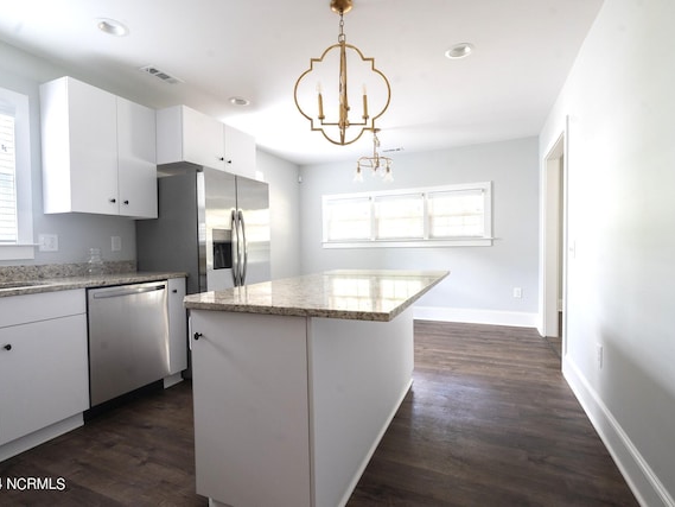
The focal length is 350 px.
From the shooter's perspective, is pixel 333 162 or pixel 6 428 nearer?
pixel 6 428

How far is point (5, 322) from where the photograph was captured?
182 centimetres

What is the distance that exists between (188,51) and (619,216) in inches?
109

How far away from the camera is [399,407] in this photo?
7.77 ft

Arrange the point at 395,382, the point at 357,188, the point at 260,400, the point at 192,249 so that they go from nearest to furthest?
1. the point at 260,400
2. the point at 395,382
3. the point at 192,249
4. the point at 357,188

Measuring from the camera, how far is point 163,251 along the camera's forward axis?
119 inches

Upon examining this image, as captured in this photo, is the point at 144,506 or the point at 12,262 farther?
the point at 12,262

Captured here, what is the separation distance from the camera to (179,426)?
2.17 meters

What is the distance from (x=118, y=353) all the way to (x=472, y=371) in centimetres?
273

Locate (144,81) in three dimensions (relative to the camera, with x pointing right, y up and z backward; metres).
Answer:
(-1.54, 1.37, -2.83)

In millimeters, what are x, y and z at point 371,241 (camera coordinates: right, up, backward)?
(532, 180, -5452)

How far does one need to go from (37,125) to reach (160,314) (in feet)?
5.10

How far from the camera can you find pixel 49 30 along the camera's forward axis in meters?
2.17

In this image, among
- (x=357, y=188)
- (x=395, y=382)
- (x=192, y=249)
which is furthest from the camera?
(x=357, y=188)

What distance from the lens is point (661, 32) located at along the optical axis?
4.43 ft

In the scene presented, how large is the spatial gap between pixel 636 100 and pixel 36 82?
11.7 feet

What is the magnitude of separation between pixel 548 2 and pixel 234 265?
2.84 m

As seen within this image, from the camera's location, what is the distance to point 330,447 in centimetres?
137

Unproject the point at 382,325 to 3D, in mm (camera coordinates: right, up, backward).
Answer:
(262, -420, -2050)

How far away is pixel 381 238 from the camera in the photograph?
5.42 metres

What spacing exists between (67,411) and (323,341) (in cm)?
181

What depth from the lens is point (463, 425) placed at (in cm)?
214

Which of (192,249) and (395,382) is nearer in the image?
(395,382)
